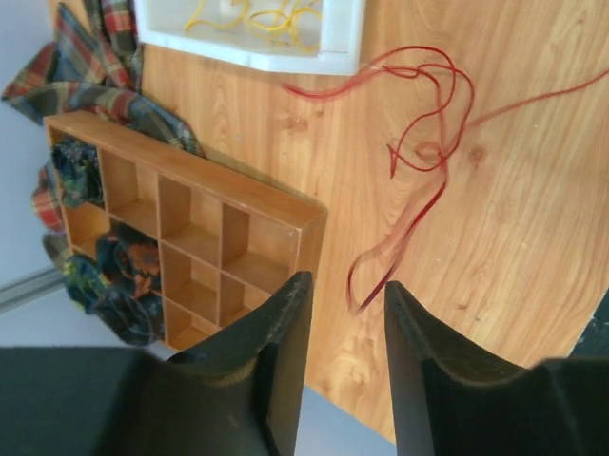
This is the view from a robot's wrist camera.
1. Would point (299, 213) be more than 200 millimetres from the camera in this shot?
yes
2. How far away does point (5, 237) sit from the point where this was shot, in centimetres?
64.3 centimetres
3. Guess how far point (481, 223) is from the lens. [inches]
11.9 inches
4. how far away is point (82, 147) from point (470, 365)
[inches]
19.8 inches
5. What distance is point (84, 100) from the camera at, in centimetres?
52.2 centimetres
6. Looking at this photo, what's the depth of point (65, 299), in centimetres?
68.6 centimetres
